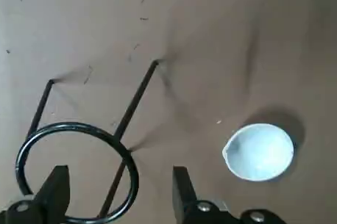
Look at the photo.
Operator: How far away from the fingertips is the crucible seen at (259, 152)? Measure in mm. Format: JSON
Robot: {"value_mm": 196}
